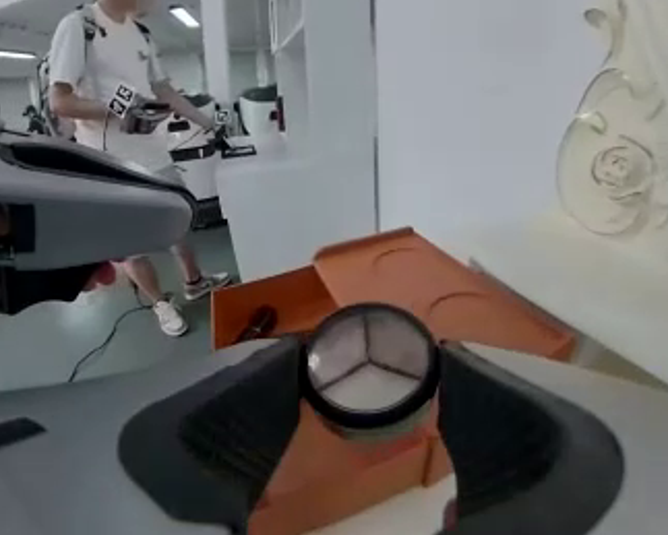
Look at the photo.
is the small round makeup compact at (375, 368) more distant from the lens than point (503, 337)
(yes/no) no
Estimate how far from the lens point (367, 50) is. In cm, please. about 92.7 centimetres
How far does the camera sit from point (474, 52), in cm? about 46.7 centimetres
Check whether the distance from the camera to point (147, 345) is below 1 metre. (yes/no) no
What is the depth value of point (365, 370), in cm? about 10.7 centimetres
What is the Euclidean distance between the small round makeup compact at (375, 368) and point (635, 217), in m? about 0.319 metres
